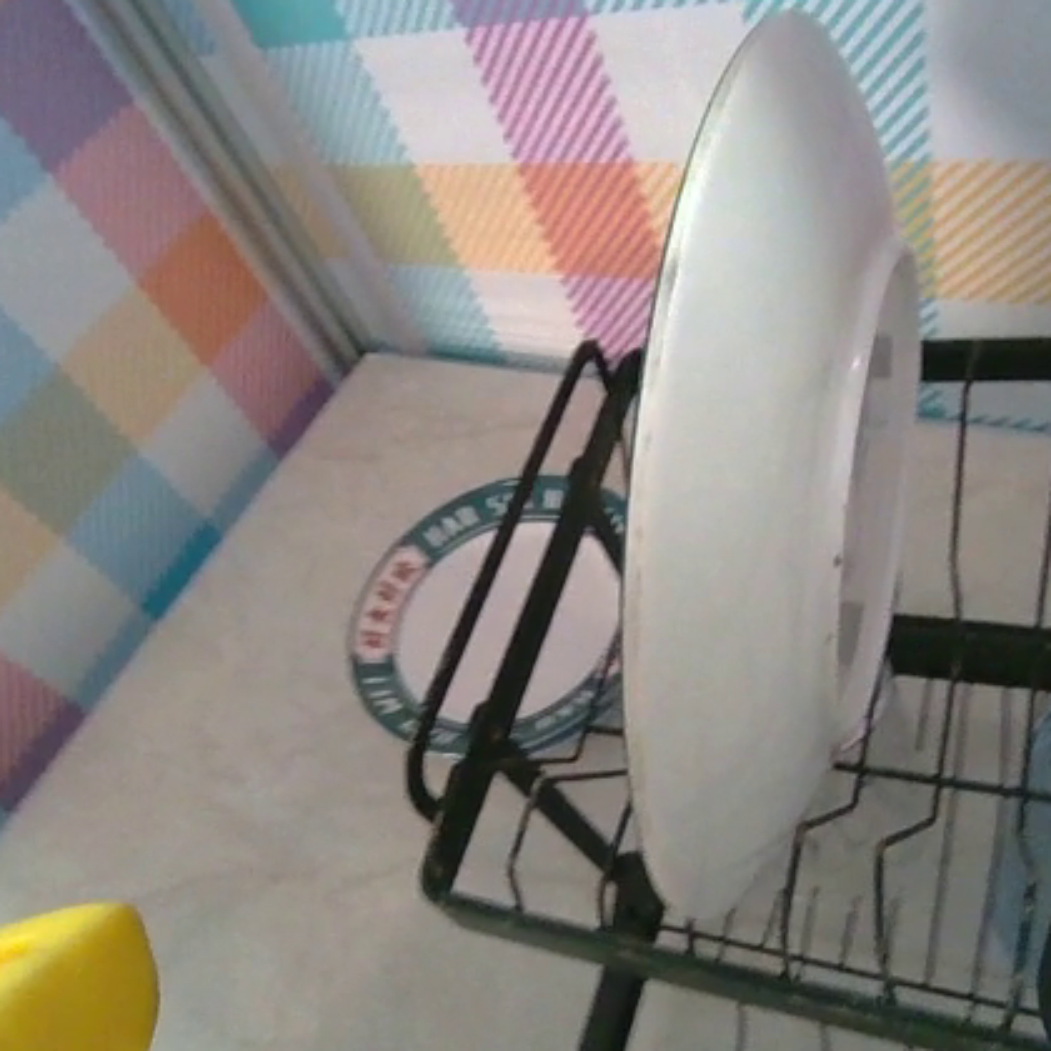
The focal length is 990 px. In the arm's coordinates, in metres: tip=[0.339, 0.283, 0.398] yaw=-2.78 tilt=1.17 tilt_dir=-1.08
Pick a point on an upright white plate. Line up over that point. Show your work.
Upright white plate: at (756, 454)
Going straight down, the gripper lands: below the image
Error right in the image ≈ 0.022 m
Error up in the image ≈ 0.088 m
Image right, in the arm's axes = (cos(yaw), sin(yaw)) = (cos(-2.78), sin(-2.78)) = (-0.935, -0.354)
Image up, in the arm's axes = (-sin(yaw), cos(yaw)) = (0.354, -0.935)
Move = error right × image right + error up × image up = 0.022 × (-0.935, -0.354) + 0.088 × (0.354, -0.935) = (0.011, -0.090) m
Goal = tip + move = (0.339, 0.283) + (0.011, -0.090) = (0.350, 0.193) m
Length of the move = √(0.011² + (-0.090)²) = 0.091 m
Lined up before moving (within 0.02 m)? 0.091 ≥ 0.02, so no
